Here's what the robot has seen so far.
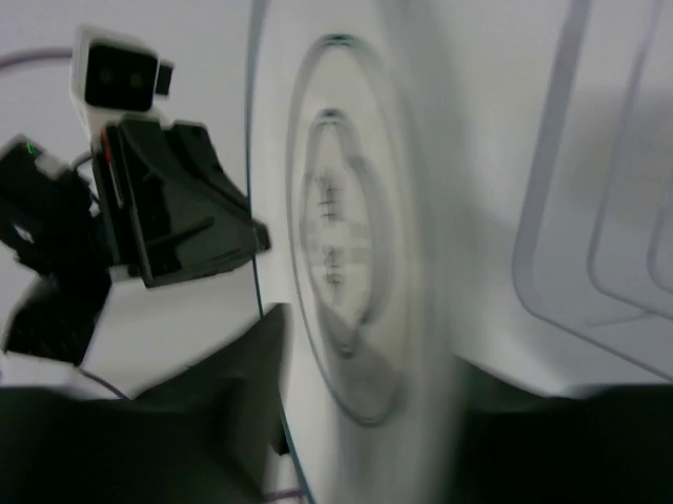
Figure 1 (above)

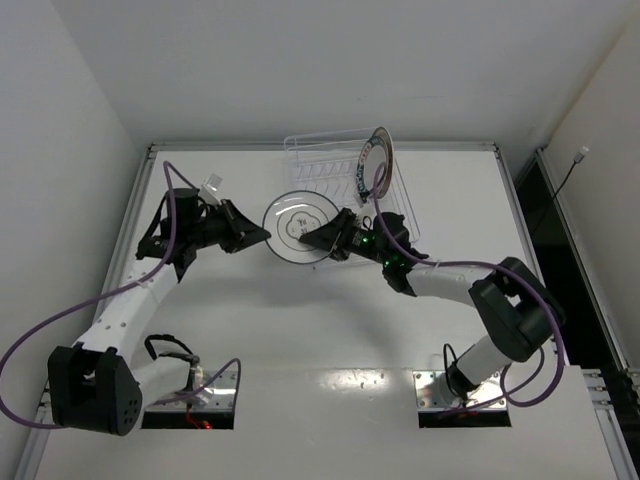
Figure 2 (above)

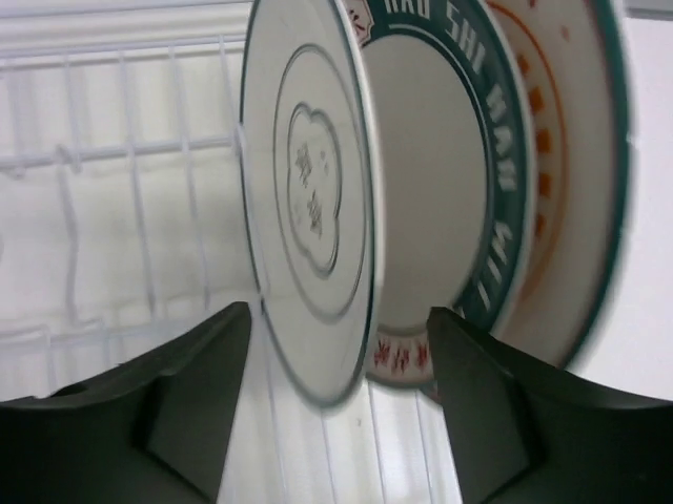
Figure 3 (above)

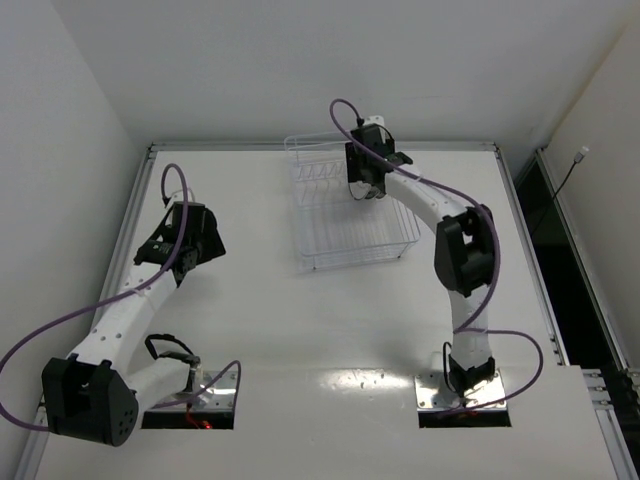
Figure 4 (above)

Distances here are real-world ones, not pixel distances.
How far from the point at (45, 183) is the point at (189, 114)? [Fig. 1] approx. 41.9 cm
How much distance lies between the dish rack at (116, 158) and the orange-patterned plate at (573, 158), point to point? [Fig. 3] approx. 25.9 cm
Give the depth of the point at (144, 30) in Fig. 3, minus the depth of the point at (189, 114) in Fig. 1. -38.8 cm
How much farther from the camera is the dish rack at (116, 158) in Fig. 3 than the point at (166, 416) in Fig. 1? 20.4 cm
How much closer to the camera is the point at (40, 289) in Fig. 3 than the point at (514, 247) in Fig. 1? 8.5 cm
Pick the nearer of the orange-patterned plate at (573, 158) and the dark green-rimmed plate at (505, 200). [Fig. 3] the orange-patterned plate
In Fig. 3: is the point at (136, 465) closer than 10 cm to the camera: yes
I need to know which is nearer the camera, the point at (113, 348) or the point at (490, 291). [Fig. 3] the point at (490, 291)
